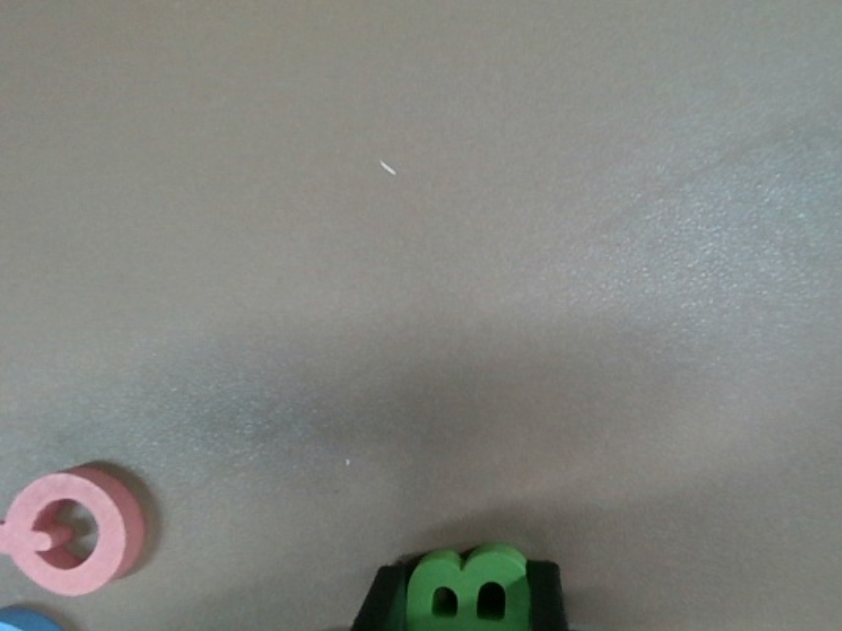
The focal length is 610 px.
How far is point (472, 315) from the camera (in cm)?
15.4
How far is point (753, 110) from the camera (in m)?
0.146
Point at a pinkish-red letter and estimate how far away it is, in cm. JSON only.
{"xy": [73, 531], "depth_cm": 16.5}
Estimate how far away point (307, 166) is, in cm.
15.4
